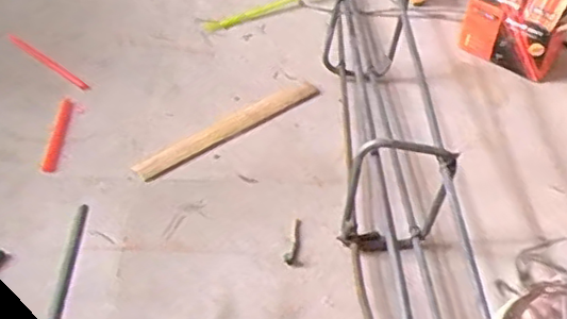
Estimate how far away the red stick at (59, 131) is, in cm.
69.1
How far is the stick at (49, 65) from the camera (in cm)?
79.2
